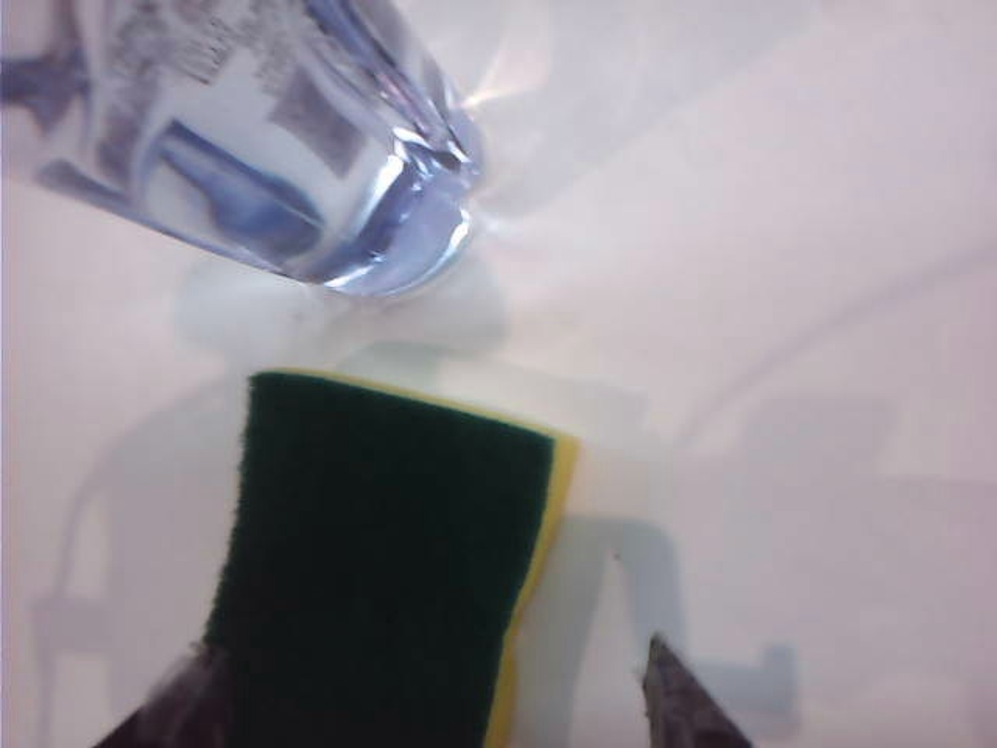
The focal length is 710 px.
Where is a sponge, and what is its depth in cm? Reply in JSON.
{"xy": [396, 518], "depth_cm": 15.0}
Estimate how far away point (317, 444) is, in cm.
15.3
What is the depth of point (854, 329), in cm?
15.4
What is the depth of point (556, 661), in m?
0.165
